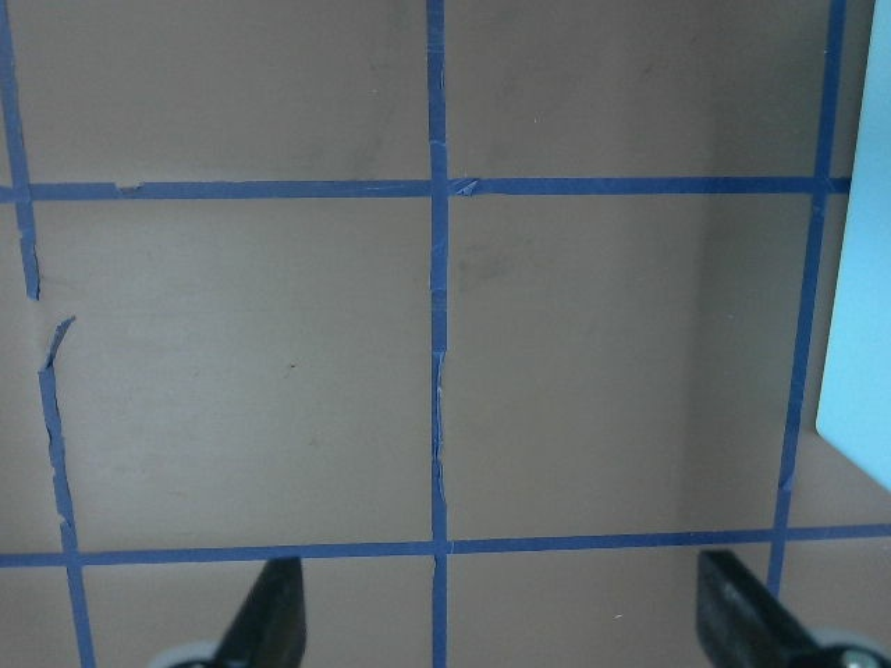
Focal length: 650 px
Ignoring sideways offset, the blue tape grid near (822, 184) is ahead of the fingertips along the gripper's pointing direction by 256 millimetres.
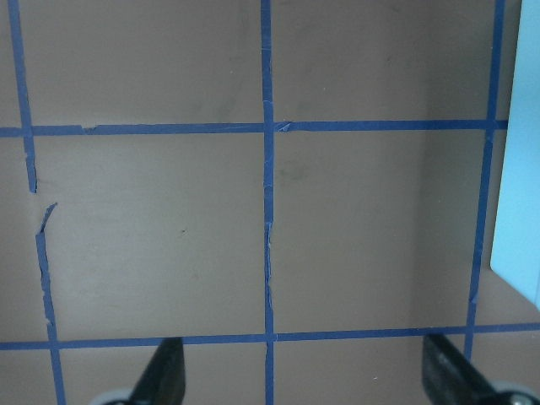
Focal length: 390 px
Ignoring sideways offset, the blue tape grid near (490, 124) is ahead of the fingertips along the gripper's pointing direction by 272 millimetres.
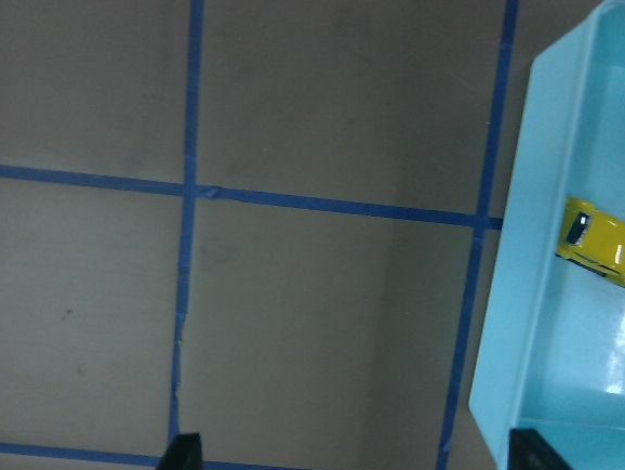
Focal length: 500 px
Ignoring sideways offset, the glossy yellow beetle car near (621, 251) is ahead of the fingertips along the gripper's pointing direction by 228 millimetres.
